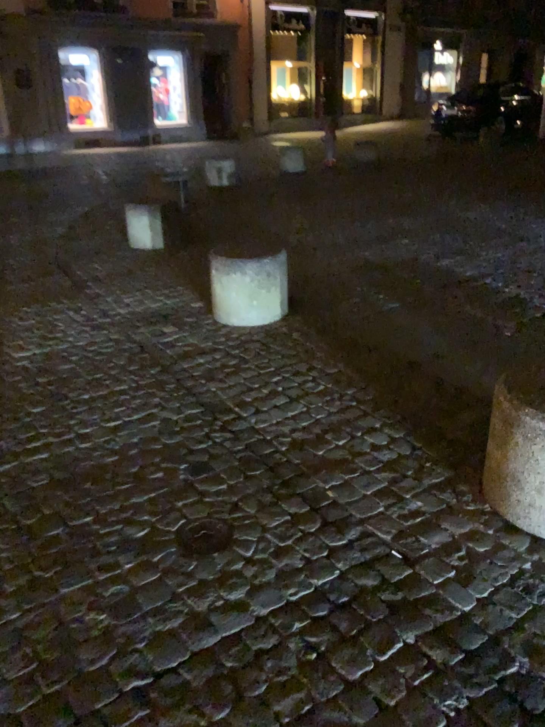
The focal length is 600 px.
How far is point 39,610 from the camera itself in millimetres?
1675

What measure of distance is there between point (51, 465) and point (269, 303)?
1787 mm

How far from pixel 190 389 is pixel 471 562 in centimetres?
156

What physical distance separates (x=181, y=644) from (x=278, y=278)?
8.26 ft

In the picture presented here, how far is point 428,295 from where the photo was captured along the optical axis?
4.05m

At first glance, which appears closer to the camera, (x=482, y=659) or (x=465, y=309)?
(x=482, y=659)

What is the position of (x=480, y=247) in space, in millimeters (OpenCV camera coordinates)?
(1719, -895, 4980)

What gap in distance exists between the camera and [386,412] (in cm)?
269

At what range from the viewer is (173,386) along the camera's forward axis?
2.97 metres

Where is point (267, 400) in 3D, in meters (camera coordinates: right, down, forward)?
(-0.02, 0.21, 2.82)

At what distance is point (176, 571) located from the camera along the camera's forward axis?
5.94ft

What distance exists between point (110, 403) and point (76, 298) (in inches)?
65.8

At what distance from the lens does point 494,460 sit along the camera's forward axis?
6.59 ft

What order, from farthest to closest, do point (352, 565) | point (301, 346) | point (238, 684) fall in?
point (301, 346) → point (352, 565) → point (238, 684)

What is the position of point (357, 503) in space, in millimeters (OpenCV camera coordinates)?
(303, 517, 2121)

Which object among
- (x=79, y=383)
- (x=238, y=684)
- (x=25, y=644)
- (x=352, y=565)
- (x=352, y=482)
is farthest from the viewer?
(x=79, y=383)

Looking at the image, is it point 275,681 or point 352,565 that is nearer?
point 275,681

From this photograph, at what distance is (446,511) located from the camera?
6.74ft

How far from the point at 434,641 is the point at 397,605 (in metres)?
0.15

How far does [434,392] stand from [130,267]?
2.96 meters

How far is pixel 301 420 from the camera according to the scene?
265 cm

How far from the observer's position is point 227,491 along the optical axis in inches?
85.9
